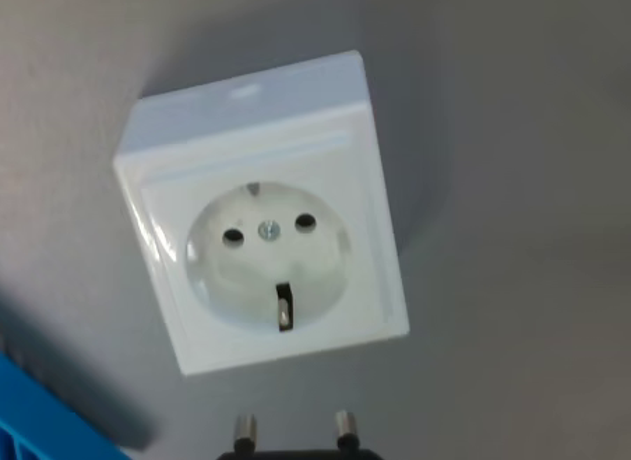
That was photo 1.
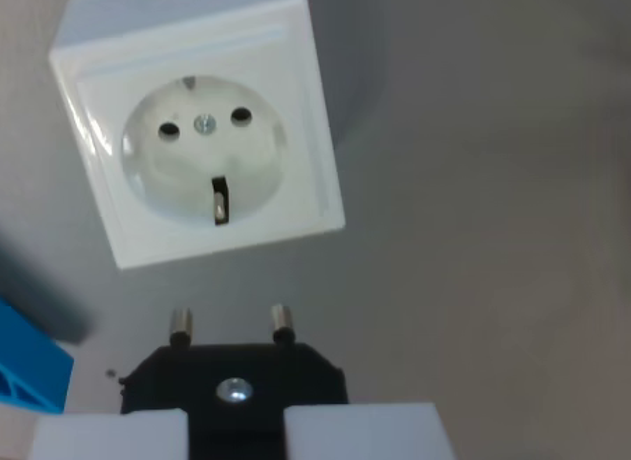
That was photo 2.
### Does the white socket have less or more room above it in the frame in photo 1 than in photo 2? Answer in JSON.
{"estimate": "more"}

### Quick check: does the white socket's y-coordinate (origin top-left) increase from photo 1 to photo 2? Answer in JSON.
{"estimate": "no"}

